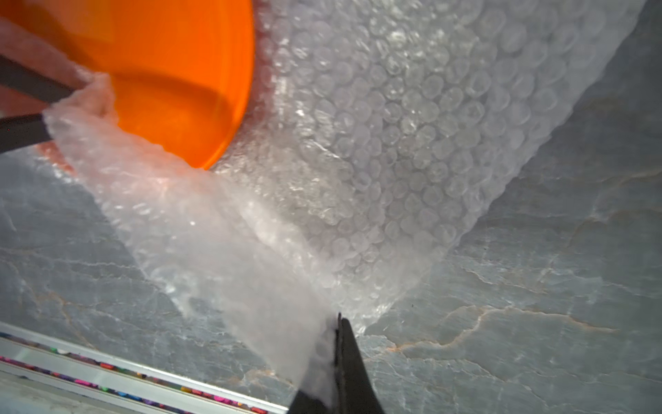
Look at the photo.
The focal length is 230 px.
Question: How far does the spot at pixel <431, 345> lie from the point of view of this shot (inches)?
Answer: 6.3 inches.

Question: Can you tell how far the orange plate located at <171, 71> is from the camera (inches)?
Answer: 4.7 inches.

Question: What depth would a depth sensor at the camera report for the spot at pixel <117, 82> (inches)?
Answer: 4.8 inches.

Question: Distance of the spot at pixel <572, 375> from the lens (inches)?
Answer: 6.2 inches.

